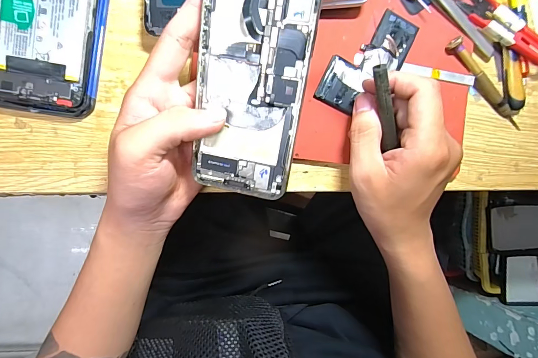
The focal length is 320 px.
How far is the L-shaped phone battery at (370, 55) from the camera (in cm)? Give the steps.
Opposite edges: (322, 102), (411, 22)
True size ~ 10.4 cm
Size in the image = sqrt((411 - 322)**2 + (102 - 22)**2) = 120 px
Depth = focal length * true size / size in the image = 320 * 10.4 / 120 = 27.7 cm
